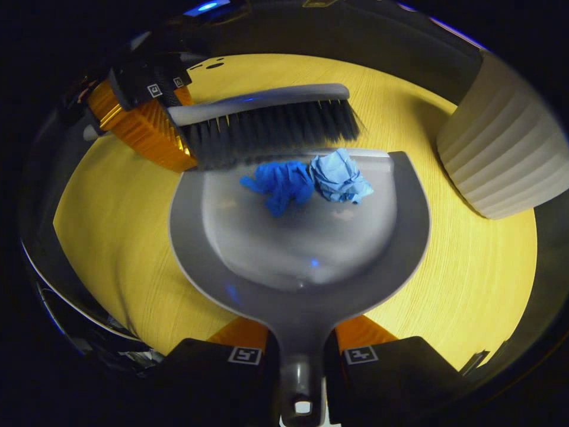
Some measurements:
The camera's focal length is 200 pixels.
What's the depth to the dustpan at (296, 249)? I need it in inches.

5.8 in.

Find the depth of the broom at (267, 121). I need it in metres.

I'd say 0.132 m.

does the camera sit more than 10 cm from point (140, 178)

yes

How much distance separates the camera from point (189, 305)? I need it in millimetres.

Somewhere near 137 mm.

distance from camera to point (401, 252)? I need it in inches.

Looks like 4.8 in.

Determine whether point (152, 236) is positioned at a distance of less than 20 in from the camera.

yes

